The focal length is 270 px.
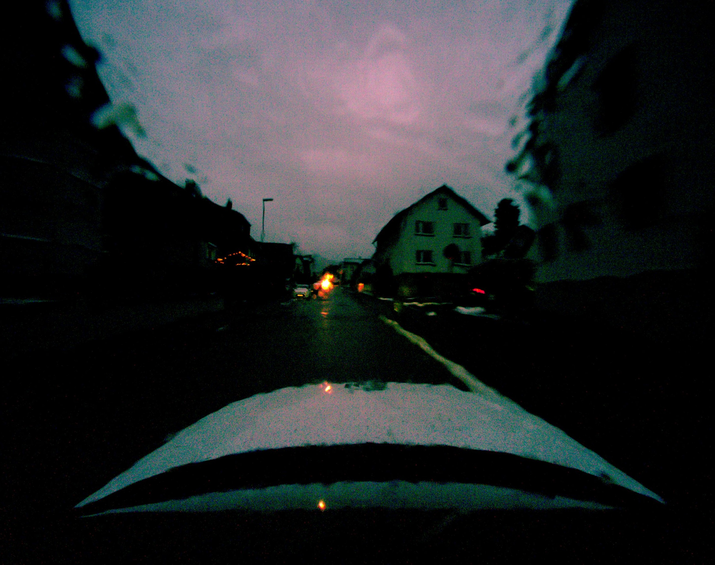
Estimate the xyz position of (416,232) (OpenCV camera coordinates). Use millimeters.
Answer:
(5497, -4791, 27002)

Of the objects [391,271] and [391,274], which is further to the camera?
[391,271]

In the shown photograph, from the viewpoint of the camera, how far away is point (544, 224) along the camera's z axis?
34.6ft

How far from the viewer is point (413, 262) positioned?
26.7m

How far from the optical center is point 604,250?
6.65 m

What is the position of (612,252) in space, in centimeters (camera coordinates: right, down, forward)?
(593, -68, 633)

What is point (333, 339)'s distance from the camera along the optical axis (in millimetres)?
7673

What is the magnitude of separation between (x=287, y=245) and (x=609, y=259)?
4318cm

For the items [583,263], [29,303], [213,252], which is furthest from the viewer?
[213,252]

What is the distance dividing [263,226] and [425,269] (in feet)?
51.2

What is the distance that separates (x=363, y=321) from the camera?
11.1 metres

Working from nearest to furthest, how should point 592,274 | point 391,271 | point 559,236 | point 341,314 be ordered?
point 592,274
point 559,236
point 341,314
point 391,271

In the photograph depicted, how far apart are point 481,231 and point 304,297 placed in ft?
64.0

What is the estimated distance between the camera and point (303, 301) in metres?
26.4

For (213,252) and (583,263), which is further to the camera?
(213,252)

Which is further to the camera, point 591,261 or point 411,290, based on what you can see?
point 411,290

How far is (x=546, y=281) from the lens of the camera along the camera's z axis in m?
10.4

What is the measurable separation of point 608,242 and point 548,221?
402 cm

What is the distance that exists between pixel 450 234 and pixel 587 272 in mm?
20904

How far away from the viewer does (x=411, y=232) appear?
26.9 metres

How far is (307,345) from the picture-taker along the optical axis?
694 centimetres

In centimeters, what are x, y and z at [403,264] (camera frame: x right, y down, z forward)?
(410, -165, 2661)

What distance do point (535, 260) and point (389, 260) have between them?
20.6 metres
